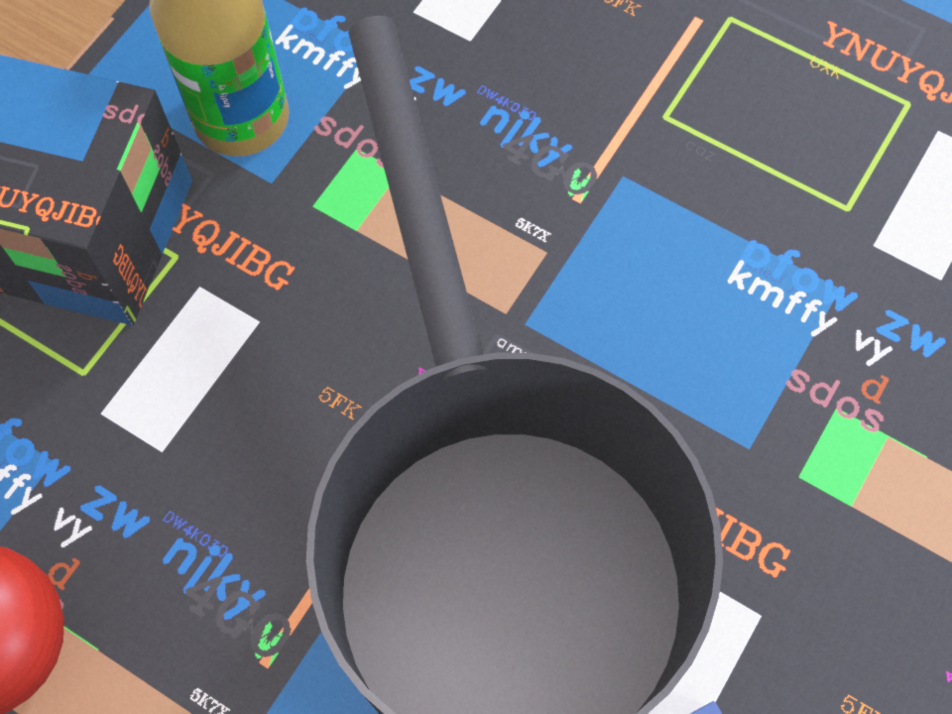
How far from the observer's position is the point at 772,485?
63.4 centimetres

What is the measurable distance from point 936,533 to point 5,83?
501 mm

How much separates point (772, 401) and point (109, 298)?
336 millimetres

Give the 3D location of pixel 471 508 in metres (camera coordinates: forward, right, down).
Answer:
(0.627, -0.002, 0.073)

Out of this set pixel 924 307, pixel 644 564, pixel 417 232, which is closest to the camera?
pixel 417 232

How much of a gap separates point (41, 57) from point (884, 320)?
1.21m

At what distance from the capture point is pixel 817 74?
72.7 cm

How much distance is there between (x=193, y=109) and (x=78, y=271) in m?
0.12

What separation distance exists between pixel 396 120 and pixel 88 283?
6.90 inches

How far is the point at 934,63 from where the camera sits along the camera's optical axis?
73.0cm

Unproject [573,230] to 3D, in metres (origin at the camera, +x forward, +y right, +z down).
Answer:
(0.690, 0.052, -0.068)

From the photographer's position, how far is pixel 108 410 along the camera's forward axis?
65.3 cm

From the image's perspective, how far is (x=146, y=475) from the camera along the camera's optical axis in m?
0.64

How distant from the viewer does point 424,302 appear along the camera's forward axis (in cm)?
56.9

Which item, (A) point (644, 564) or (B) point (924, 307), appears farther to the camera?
(B) point (924, 307)

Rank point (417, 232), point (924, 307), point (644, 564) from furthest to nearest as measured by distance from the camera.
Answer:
point (924, 307), point (644, 564), point (417, 232)

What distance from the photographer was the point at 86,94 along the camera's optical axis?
2.044 ft

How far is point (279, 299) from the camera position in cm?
67.6

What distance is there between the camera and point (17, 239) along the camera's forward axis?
60.2cm

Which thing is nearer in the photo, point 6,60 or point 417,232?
point 417,232

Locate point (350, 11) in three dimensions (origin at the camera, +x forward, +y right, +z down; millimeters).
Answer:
(747, -73, -200)

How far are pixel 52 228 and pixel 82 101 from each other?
2.74 inches
